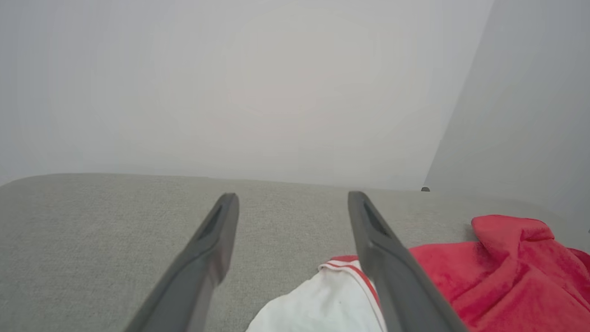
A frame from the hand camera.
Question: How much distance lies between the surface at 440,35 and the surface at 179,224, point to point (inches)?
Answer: About 26.8in

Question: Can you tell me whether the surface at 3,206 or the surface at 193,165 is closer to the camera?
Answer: The surface at 3,206

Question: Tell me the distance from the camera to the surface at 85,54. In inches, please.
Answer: About 21.0in

